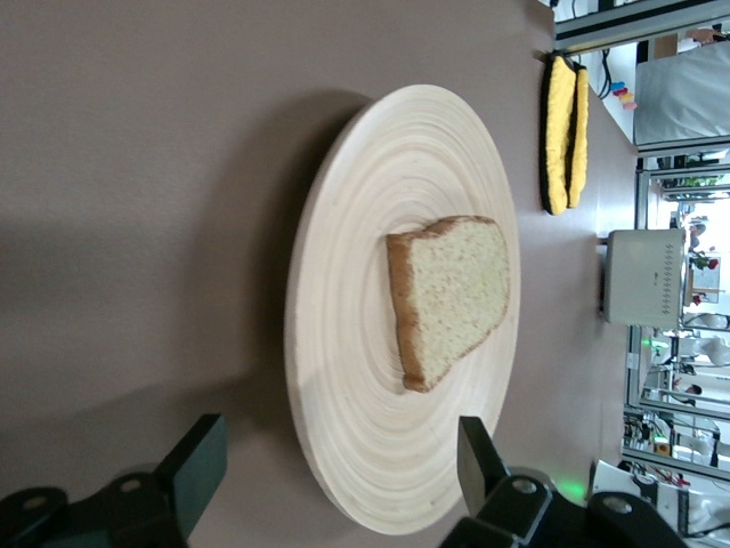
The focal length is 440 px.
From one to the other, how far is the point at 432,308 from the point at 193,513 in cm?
22.9

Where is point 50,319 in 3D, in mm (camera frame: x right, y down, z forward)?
(-116, 15, 160)

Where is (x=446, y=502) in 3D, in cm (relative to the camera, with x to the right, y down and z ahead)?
(6.0, 17.2, 33.7)

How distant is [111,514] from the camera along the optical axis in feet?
0.33

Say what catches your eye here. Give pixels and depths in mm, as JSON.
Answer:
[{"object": "plate", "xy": [331, 341], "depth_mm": 252}]

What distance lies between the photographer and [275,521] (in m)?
0.26

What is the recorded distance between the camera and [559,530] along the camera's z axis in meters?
0.10

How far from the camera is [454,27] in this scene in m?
0.41

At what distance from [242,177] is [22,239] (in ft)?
0.33

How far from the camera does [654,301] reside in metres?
1.10

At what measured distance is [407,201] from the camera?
12.62 inches

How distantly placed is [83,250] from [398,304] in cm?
20.0

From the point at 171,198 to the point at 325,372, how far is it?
0.12m

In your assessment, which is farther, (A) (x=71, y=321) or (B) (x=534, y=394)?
(B) (x=534, y=394)

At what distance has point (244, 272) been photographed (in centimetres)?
23.0

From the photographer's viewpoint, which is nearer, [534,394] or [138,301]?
[138,301]

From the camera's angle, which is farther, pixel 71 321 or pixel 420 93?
pixel 420 93

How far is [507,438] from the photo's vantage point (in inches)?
23.04
